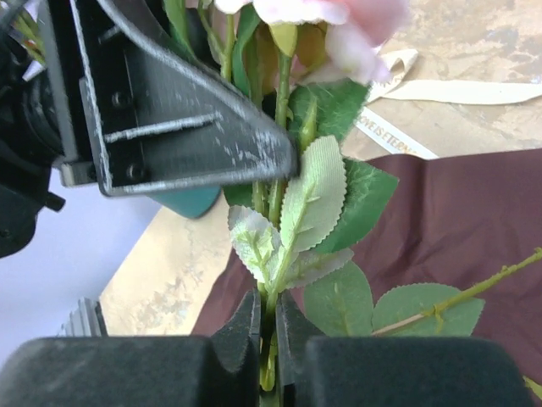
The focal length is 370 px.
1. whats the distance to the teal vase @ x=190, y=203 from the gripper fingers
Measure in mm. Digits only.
425
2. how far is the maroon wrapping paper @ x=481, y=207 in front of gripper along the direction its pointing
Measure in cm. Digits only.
13.9
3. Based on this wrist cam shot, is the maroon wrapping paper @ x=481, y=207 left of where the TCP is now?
No.
